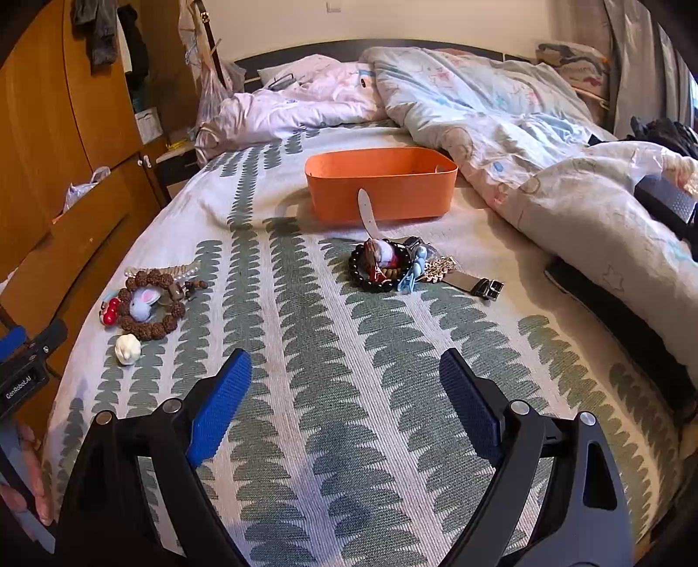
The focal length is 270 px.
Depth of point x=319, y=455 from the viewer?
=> Depth: 151 millimetres.
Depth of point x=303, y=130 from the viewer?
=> Depth: 790 millimetres.
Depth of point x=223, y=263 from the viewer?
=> Depth: 348 millimetres.
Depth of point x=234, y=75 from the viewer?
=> Depth: 1028 millimetres.
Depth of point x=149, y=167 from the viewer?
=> Depth: 1225 millimetres.
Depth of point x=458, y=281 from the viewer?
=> Depth: 249 millimetres.
